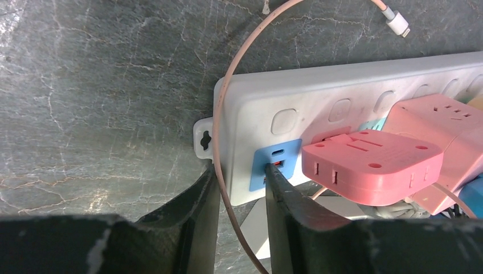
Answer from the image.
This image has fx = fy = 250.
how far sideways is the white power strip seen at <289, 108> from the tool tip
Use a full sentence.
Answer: I need to move sideways to line up with the white power strip seen at <289, 108>, and the move is 2.5 cm to the right.
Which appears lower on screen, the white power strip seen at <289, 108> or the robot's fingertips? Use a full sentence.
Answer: The robot's fingertips are lower in the camera image.
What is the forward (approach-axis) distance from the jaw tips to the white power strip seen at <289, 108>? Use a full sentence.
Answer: In the pointing direction, the distance still to close between the jaws and the white power strip seen at <289, 108> is 1.4 cm.
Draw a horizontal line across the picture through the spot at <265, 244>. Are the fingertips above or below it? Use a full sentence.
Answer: In the picture, the fingertips are above the spot at <265, 244>.
